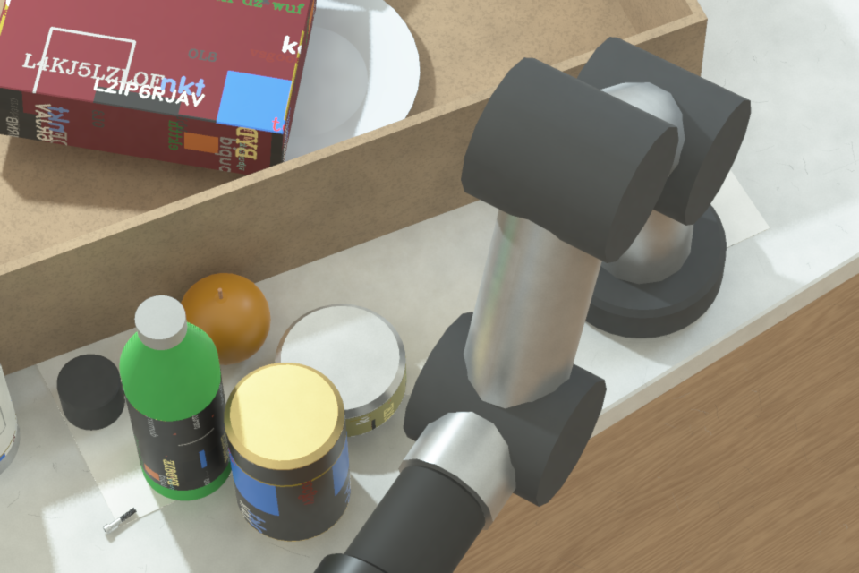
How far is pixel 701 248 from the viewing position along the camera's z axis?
187.4 cm

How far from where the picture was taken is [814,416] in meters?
2.648

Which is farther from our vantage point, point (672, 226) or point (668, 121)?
point (672, 226)

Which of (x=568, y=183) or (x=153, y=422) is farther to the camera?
(x=153, y=422)

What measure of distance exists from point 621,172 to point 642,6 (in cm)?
42.1

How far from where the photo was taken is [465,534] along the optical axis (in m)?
1.681

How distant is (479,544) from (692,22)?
2.757 ft

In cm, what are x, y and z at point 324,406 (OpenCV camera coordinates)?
(-6.4, 7.3, 173.4)

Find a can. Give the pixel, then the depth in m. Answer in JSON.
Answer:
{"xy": [288, 451], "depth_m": 1.718}

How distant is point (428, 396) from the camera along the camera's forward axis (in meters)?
1.710

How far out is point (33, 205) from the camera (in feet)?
6.353

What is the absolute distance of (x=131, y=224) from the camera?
5.872ft

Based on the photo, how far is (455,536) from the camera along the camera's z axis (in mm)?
1674

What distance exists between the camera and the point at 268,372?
1746mm

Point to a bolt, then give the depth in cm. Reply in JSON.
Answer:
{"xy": [118, 521], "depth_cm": 181.2}

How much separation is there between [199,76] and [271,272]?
0.140 meters

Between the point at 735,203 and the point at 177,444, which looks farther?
the point at 735,203

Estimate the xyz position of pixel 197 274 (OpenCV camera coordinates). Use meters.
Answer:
(-0.153, -0.008, 1.867)

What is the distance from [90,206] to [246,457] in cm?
29.3
